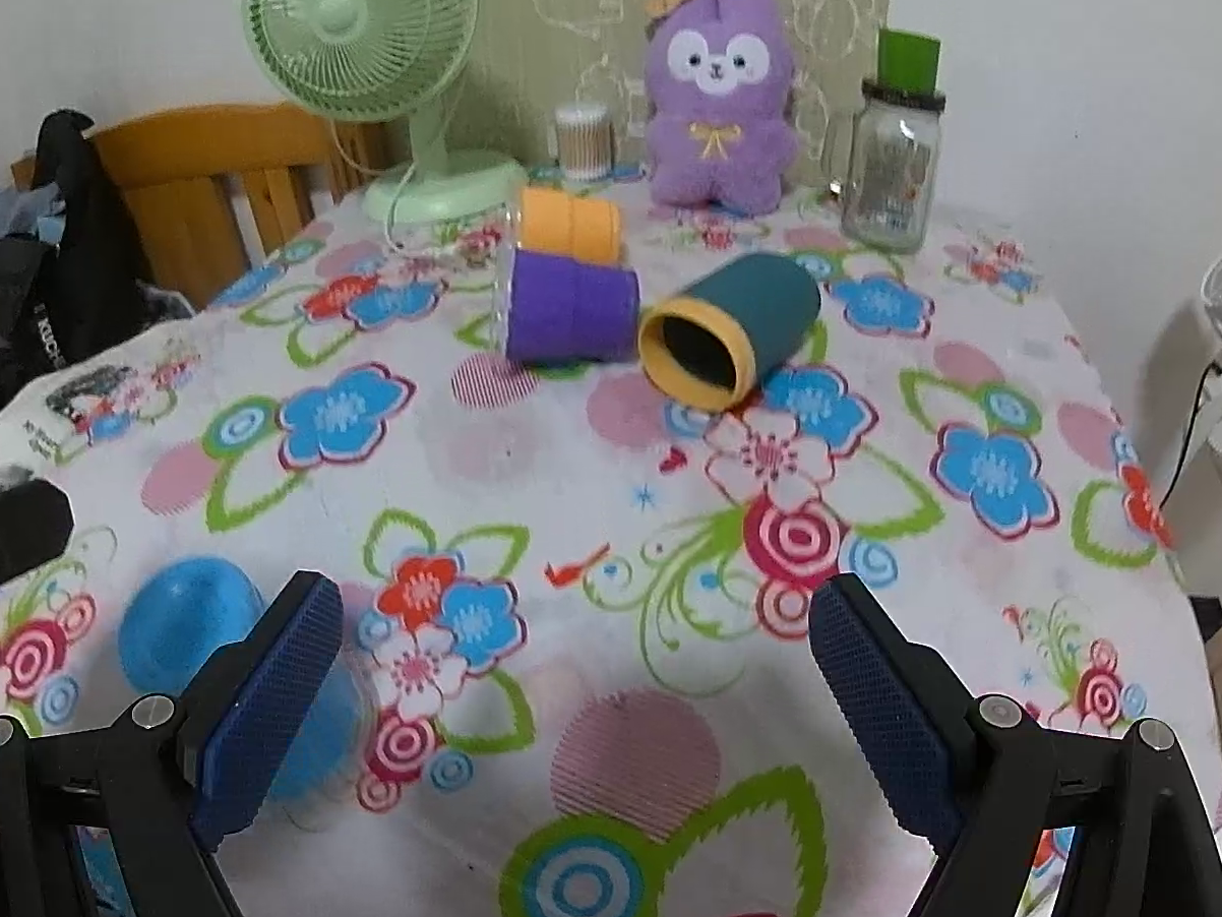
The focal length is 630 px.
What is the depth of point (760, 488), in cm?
28.8
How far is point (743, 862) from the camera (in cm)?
15.9
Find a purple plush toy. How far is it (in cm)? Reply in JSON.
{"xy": [723, 141], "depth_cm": 49.8}
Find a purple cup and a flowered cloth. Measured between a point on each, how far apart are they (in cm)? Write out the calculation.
Purple cup: pixel (570, 311), depth ≈ 33.3 cm
Flowered cloth: pixel (576, 788), depth ≈ 18.6 cm
Difference in the image plane ≈ 18.2 cm
Depth difference = 33.3 - 18.6 = 14.7 cm
Total distance = √(difference in the image plane² + depth difference²) = √(18.2² + 14.7²) = 23.4 cm
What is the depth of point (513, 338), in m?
0.331
